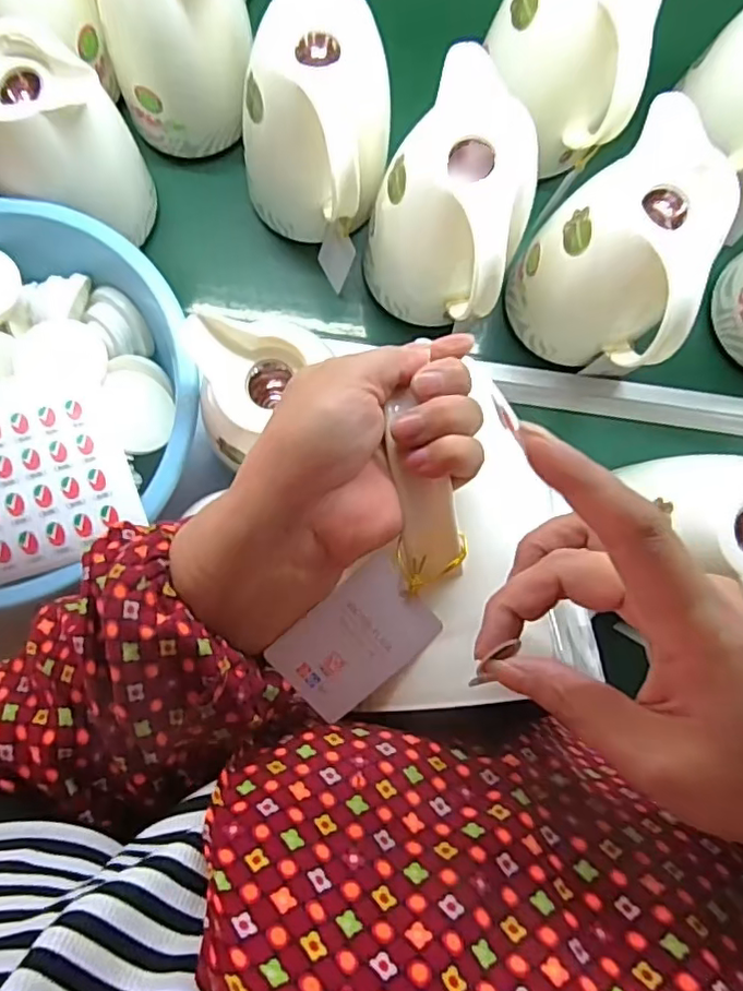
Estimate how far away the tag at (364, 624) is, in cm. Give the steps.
Edges: (272, 668), (395, 550)
Real span ~ 7.8 cm
Apparent span = sqrt((395 - 272)**2 + (668 - 550)**2) = 170 px
Focal length ~ 620 px
Distance from the camera = focal length * real span / apparent span = 620 * 7.8 / 170 = 28.4 cm
